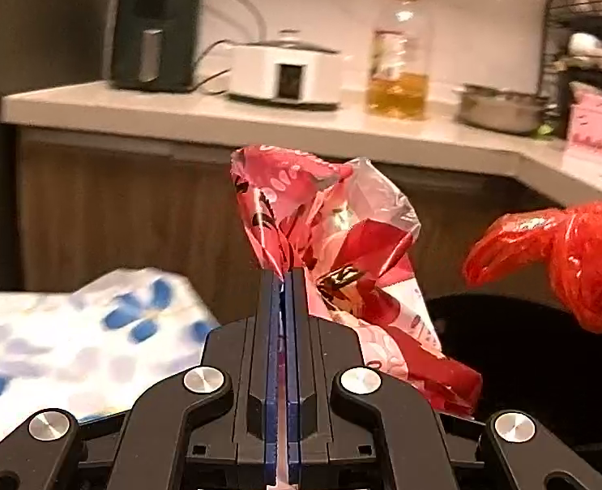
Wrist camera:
1. quick check: the spot at pixel (360, 477) or the spot at pixel (309, 234) closer to cam? Reply in plain English.
Of the spot at pixel (309, 234) and the spot at pixel (360, 477), the one nearer the lens is the spot at pixel (360, 477).
2. what is distance between the spot at pixel (24, 260) and the spot at pixel (57, 139)
Measure in cm. Reply in plain English.
Taking depth into account, the spot at pixel (24, 260) and the spot at pixel (57, 139) are 28.3 cm apart.
3. What's the camera depth reading for the spot at pixel (133, 422), in cm? Reply in plain English.
The distance from the camera to the spot at pixel (133, 422) is 7.5 cm.
4. Which one's further back, the spot at pixel (367, 46) or the spot at pixel (24, 260)? Reply in plain English.
Comparing how far the spot at pixel (367, 46) and the spot at pixel (24, 260) are from the camera, the farther is the spot at pixel (367, 46).
5. Can you measure the spot at pixel (133, 422) to the spot at pixel (367, 46), in cm? Reply in plain English.
The direct distance between the spot at pixel (133, 422) and the spot at pixel (367, 46) works out to 138.6 cm.
